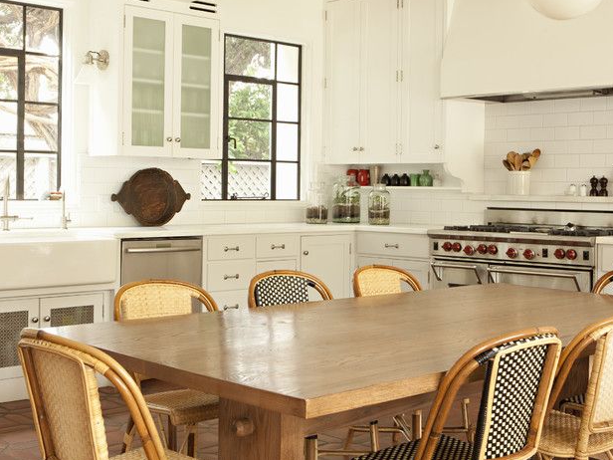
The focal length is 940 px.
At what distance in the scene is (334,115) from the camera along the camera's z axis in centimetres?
791

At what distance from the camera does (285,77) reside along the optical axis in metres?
7.93

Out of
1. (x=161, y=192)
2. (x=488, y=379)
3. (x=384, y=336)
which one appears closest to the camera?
(x=488, y=379)

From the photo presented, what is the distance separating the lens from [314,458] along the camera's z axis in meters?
3.89

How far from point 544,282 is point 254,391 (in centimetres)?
419

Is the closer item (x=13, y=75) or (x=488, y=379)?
(x=488, y=379)

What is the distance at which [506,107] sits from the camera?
7.22m

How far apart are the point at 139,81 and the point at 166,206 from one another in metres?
0.93

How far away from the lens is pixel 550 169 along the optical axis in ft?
22.8

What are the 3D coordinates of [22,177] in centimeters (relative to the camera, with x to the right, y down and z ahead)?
(-193, -36, 636)

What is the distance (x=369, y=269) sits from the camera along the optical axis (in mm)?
4679

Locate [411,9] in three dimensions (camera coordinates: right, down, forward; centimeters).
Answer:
(82, -173, 727)

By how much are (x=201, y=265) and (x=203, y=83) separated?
54.0 inches

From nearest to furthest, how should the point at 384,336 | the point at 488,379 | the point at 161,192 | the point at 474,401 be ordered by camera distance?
1. the point at 488,379
2. the point at 384,336
3. the point at 474,401
4. the point at 161,192

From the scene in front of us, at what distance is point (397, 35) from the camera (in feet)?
24.2

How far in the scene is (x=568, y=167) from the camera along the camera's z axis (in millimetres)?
6837

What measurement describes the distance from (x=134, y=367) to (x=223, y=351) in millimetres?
281

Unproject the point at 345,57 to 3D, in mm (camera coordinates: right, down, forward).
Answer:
(330, -1450, 7809)

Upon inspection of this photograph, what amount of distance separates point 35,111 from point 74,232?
0.95 m

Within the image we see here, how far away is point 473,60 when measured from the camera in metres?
6.81

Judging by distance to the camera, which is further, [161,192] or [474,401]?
[161,192]

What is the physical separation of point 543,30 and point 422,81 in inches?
43.9

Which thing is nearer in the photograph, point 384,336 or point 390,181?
point 384,336
